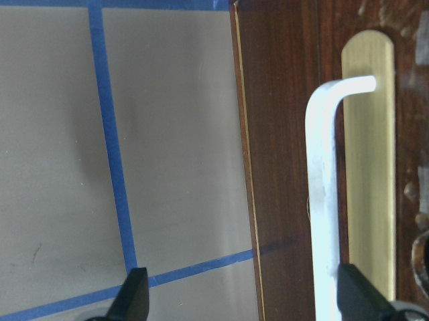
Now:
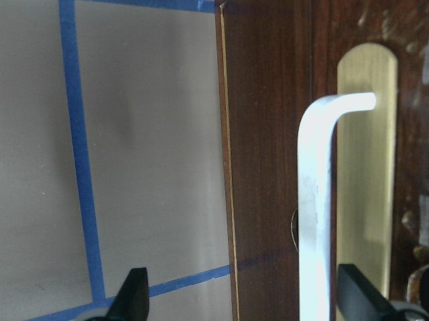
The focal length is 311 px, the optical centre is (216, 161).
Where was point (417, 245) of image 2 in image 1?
[418, 213]
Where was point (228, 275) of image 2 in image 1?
[251, 258]
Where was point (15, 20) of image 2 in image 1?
[52, 30]
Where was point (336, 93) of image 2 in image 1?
[340, 78]
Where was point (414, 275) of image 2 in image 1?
[417, 241]
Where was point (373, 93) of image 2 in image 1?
[373, 76]
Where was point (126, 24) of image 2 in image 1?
[148, 27]
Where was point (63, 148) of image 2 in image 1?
[97, 142]
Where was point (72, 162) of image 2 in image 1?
[105, 155]
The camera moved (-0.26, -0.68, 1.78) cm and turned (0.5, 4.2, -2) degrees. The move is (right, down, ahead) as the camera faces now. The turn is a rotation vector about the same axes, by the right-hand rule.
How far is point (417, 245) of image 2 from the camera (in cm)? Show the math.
In image 1: (418, 213)
Lens distortion: small
With the camera's turn undone = (418, 213) rotated by (-0.5, -4.2, 2) degrees = (385, 220)
Disparity in x = 385 - 417 = -32 px
Pixels from centre = 385 - 216 = 169 px
Depth = (focal length * move right - pixels from centre * move ahead) / disparity = (311 * (-0.26) - 169 * 1.78) / (-32) = (-80.86 - 300.82) / (-32) = -381.68 / (-32) = 11.9 cm
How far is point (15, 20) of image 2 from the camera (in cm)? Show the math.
In image 1: (52, 30)
Lens distortion: small
With the camera's turn undone = (52, 30) rotated by (-0.5, -4.2, 2) degrees = (27, 21)
Disparity in x = 27 - 15 = 12 px
Pixels from centre = 27 - 216 = -189 px
Depth = (focal length * move right - pixels from centre * move ahead) / disparity = (311 * (-0.26) - (-189) * 1.78) / 12 = (-80.86 - (-336.42)) / 12 = 255.56 / 12 = 21.3 cm
